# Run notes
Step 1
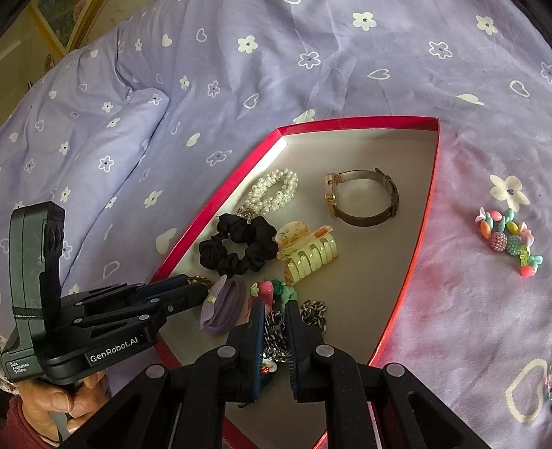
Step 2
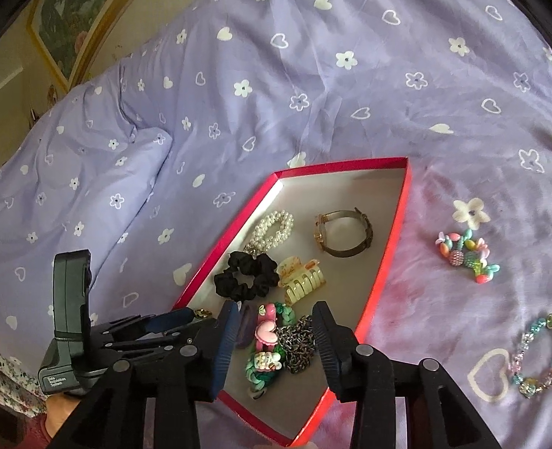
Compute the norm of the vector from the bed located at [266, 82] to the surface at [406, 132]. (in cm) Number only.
31.8
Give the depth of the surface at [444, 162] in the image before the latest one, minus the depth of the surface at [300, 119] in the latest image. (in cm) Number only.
-26.4
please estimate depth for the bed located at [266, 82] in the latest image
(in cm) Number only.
44.2
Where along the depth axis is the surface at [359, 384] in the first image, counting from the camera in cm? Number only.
5.6
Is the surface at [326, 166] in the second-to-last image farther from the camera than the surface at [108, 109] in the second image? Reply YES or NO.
NO
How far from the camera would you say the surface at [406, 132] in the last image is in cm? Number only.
27.4
